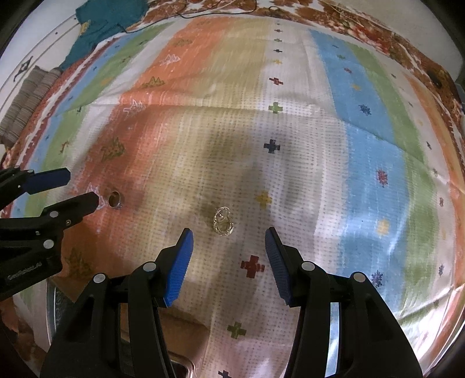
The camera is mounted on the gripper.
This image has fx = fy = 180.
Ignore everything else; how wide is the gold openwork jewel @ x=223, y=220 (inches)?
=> 0.7
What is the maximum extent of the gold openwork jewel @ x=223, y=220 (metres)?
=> 0.024
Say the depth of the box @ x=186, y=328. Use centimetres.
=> 11.9
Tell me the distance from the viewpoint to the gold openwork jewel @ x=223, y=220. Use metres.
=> 0.152
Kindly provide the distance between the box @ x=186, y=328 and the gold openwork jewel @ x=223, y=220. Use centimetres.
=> 10.7
